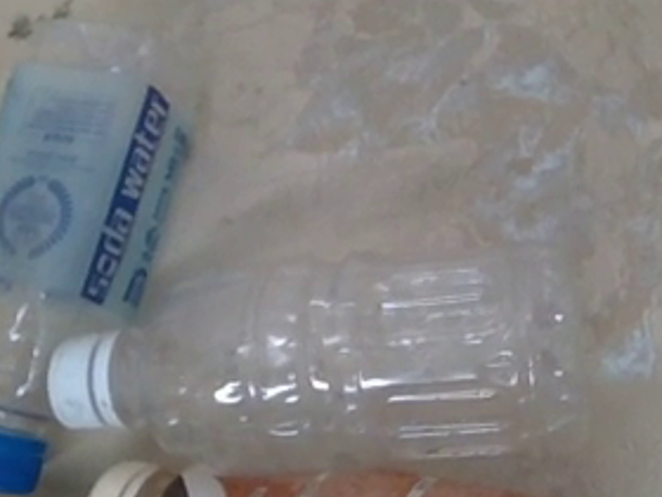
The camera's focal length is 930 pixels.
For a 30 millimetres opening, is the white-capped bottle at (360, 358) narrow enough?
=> no
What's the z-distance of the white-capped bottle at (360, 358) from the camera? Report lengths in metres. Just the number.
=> 0.254
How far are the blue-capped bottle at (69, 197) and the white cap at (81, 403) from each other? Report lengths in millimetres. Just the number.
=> 66
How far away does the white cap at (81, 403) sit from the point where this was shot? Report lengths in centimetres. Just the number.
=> 28.8
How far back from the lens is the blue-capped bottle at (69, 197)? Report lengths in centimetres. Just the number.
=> 30.3
